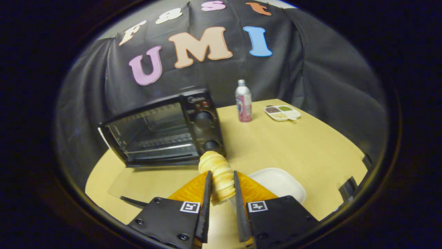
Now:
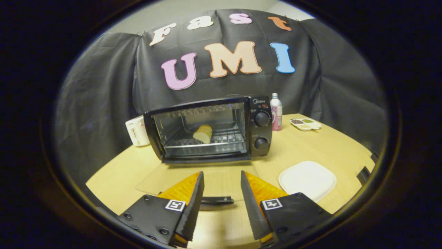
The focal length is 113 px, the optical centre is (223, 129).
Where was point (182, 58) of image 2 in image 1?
[147, 52]
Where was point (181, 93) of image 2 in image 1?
[149, 88]
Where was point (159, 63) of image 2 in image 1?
[127, 61]
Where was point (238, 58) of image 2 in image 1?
[205, 45]
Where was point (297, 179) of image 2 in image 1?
hidden
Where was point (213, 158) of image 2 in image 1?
[169, 161]
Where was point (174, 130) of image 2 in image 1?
[135, 132]
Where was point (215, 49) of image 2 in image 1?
[179, 39]
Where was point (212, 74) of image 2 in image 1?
[177, 64]
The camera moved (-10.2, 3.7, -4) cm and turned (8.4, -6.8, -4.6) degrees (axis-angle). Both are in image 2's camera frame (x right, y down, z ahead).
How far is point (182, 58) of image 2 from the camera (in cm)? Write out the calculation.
In image 1: (147, 52)
Lens distortion: too large to triangulate
Estimated depth ~ 62.1 cm
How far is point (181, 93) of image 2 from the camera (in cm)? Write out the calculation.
In image 1: (149, 88)
Lens distortion: too large to triangulate
Estimated depth ~ 74.3 cm
